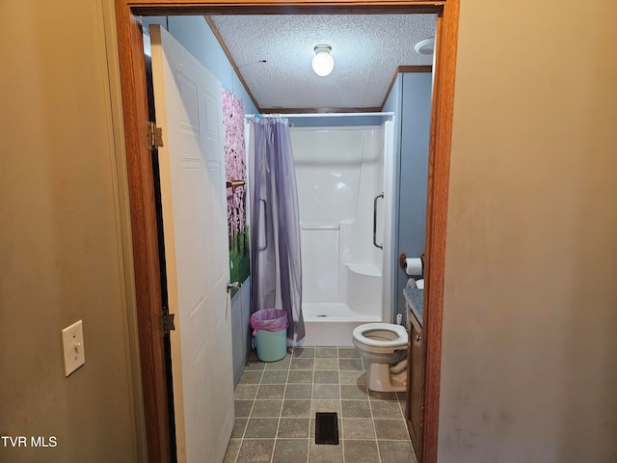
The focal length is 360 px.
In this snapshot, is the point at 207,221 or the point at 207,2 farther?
the point at 207,221

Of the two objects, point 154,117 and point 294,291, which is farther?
point 294,291

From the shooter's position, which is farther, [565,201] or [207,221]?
[207,221]

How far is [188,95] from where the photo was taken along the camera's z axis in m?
1.47

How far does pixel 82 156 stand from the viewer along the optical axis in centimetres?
95

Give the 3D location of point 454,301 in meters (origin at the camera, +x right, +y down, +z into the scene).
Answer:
(0.48, 0.23, 1.17)

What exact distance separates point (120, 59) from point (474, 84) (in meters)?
1.09

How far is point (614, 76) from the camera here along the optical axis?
3.47 feet

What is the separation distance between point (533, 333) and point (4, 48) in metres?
1.58

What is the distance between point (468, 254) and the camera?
1.14 metres

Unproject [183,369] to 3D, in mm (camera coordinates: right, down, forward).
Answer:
(-482, 534, 1377)

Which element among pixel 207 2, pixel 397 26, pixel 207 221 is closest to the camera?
pixel 207 2

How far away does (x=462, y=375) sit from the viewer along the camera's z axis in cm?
120

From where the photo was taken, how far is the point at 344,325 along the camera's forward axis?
337cm

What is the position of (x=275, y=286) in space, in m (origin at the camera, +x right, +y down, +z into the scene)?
(-0.30, 0.50, 3.23)

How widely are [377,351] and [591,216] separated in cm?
172

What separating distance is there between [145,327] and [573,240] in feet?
4.69

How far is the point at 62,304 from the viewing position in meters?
0.87

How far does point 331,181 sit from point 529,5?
313 cm

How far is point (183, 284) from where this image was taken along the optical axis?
138 cm

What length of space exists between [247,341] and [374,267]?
165cm

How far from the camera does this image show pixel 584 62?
1.06 meters

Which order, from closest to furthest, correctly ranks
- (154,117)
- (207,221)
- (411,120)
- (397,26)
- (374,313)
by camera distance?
(154,117) < (207,221) < (397,26) < (411,120) < (374,313)
